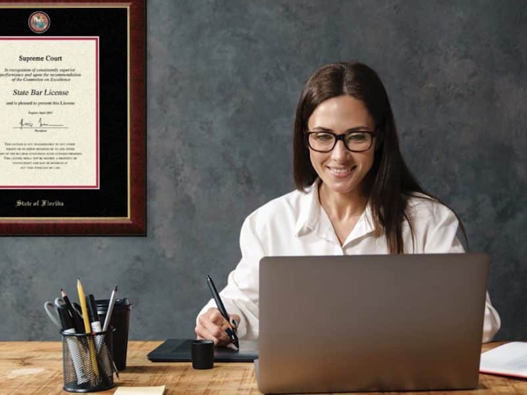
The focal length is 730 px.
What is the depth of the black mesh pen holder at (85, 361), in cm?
137.4
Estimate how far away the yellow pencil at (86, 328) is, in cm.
139.4
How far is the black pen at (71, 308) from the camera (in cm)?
140.6
